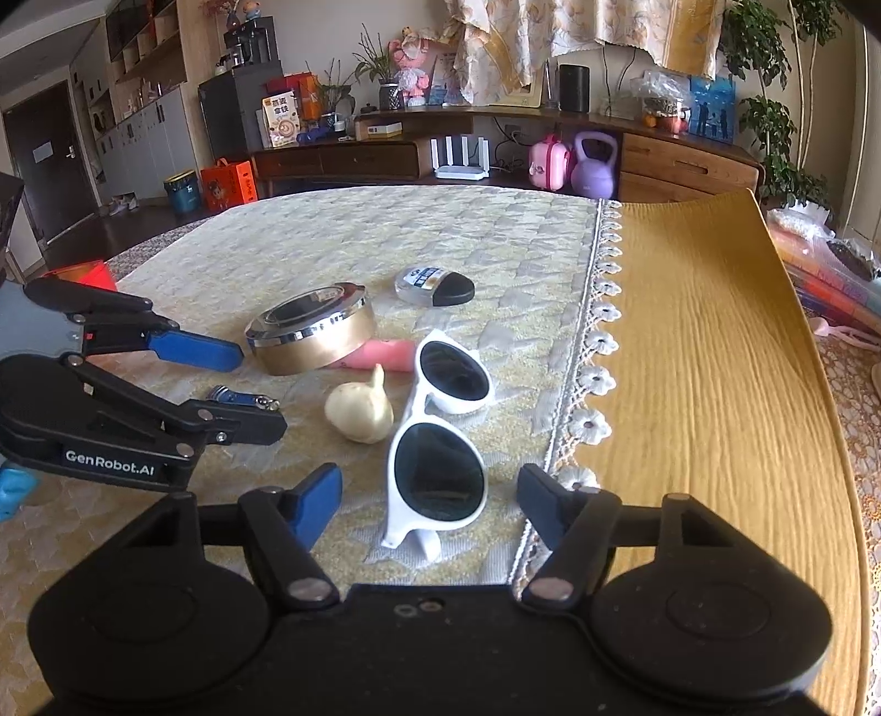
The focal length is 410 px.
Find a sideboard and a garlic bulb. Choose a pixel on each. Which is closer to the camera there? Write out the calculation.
Sideboard: pixel (684, 167), depth ≈ 106.2 cm
Garlic bulb: pixel (361, 411), depth ≈ 17.4 cm
Depths: 17.4 < 106.2
Closer to the camera: garlic bulb
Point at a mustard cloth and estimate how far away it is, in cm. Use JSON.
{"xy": [704, 358], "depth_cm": 21.4}
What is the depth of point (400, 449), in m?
0.152
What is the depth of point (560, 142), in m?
1.330
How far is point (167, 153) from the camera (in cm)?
240.5
